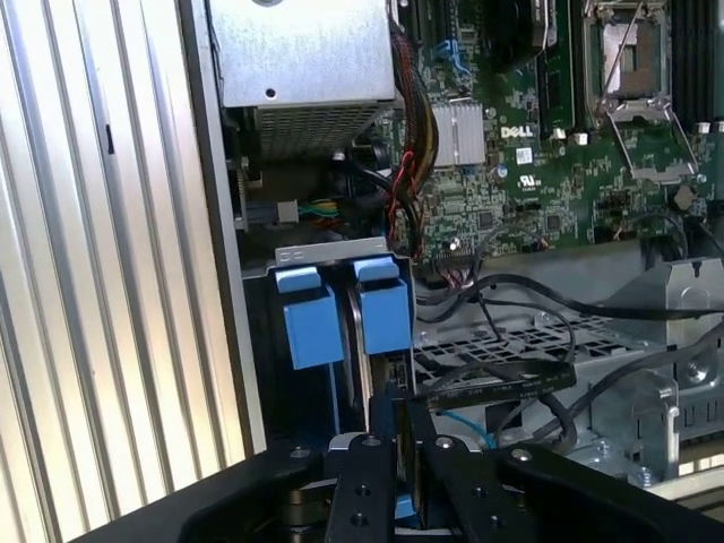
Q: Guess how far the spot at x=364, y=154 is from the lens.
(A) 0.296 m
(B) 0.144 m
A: (A) 0.296 m
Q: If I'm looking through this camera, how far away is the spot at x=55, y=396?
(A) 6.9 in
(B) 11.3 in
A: (B) 11.3 in
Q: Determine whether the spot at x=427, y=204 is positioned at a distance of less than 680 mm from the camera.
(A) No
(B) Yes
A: (B) Yes
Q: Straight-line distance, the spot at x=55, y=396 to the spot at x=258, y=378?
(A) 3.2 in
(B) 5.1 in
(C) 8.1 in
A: (C) 8.1 in
